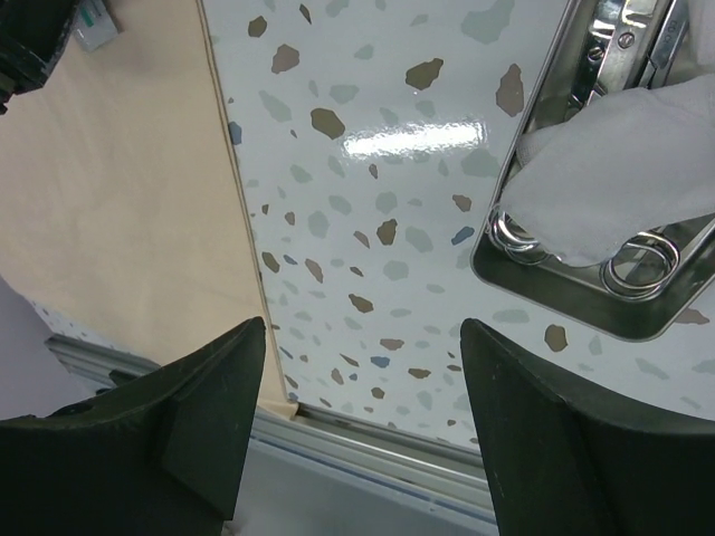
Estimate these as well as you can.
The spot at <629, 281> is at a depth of 205 millimeters.
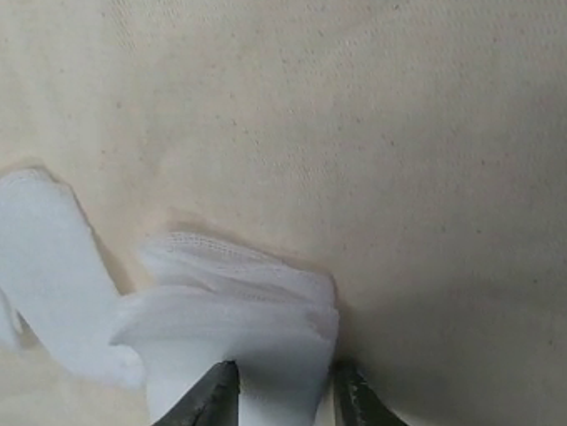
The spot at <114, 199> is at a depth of 149 millimeters.
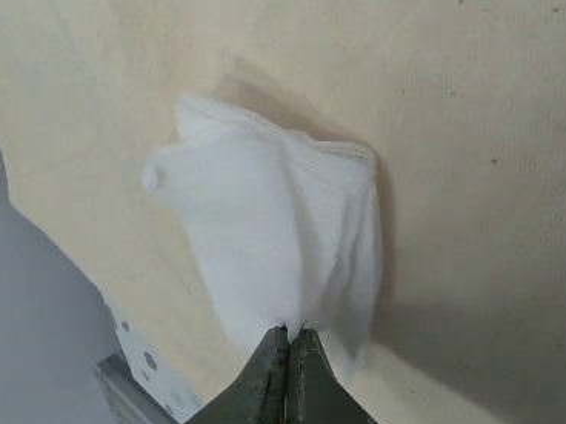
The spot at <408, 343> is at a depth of 138 millimeters.
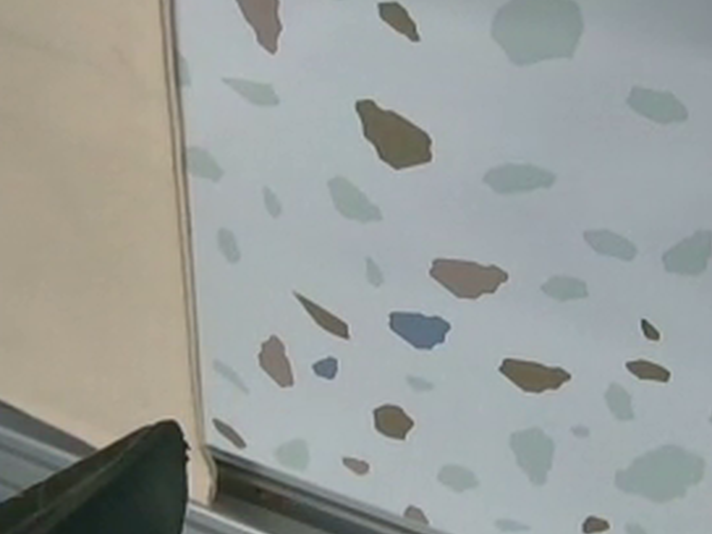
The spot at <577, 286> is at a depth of 228 millimeters.
